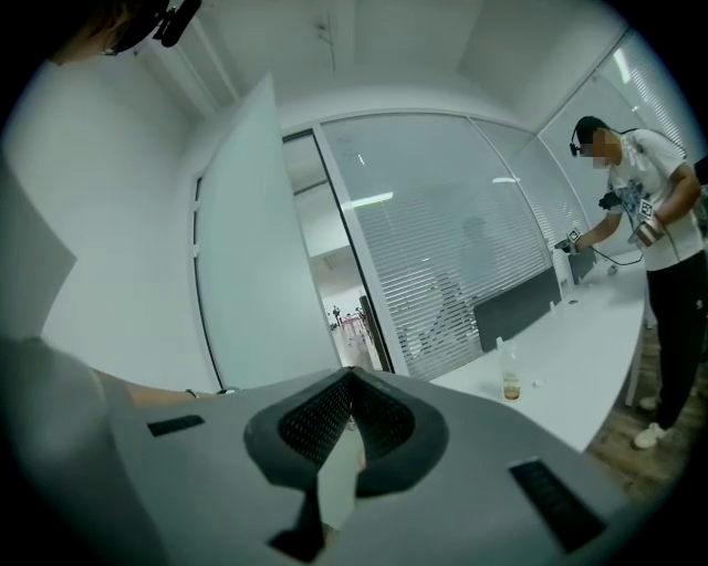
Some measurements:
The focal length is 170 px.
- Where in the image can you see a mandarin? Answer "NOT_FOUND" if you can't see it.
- NOT_FOUND
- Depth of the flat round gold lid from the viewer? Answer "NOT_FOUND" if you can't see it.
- NOT_FOUND
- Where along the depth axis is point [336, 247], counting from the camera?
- 755 millimeters
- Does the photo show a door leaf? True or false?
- true
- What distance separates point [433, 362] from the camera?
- 678 millimeters
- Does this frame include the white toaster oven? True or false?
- false
